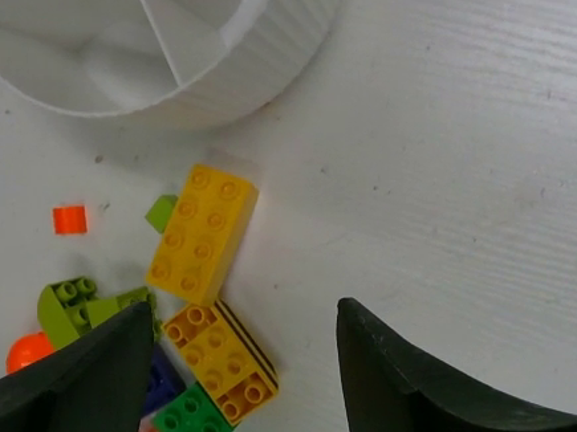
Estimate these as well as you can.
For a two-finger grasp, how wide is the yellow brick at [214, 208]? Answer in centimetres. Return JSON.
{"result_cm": 3.5}
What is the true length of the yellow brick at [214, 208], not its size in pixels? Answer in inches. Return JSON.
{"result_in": 2.5}
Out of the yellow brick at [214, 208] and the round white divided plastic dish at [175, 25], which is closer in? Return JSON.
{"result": "round white divided plastic dish"}
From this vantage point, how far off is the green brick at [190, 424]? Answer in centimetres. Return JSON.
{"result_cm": 27.2}
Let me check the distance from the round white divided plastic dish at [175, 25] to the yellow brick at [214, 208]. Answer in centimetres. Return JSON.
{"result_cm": 9.3}
